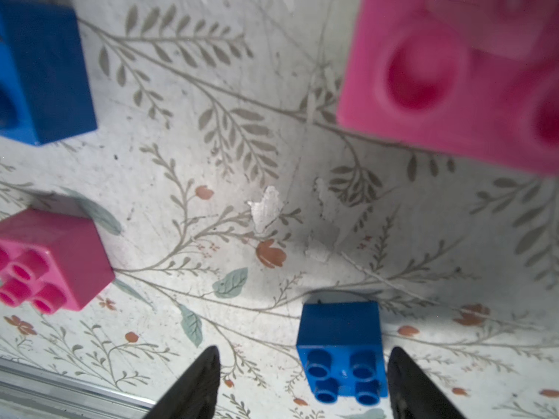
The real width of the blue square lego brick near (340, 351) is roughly 3.1 cm.
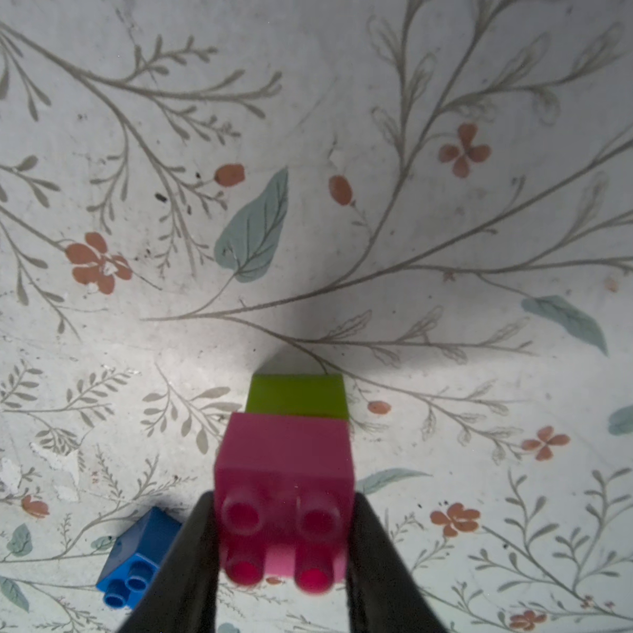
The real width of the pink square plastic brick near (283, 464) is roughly 3.1 cm.
